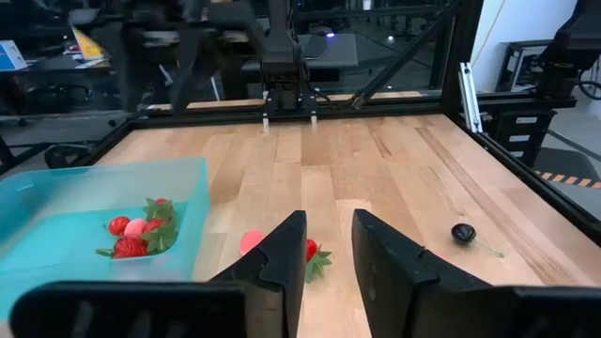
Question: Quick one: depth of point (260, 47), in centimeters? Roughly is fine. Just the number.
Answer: 30

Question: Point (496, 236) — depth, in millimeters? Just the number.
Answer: 352

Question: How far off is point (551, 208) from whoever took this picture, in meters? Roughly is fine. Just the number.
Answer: 0.39

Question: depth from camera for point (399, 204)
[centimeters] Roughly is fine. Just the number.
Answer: 41

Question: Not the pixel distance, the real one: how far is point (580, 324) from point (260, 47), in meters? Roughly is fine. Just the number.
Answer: 0.31

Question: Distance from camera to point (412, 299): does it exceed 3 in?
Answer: No.

